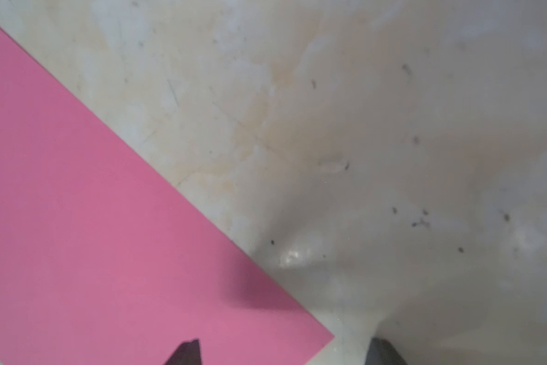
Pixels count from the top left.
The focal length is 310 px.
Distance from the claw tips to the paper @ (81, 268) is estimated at 99 millimeters.
